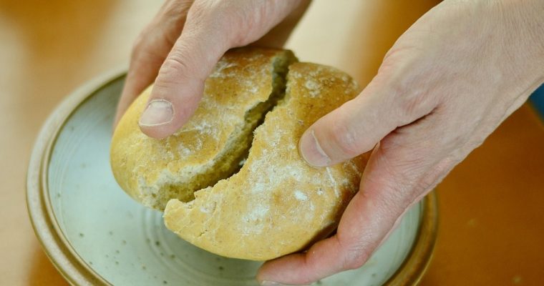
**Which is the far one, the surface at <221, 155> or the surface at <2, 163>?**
The surface at <2, 163>.

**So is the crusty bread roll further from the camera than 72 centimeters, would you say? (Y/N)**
N.

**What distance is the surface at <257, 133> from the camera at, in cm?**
38.2 centimeters.

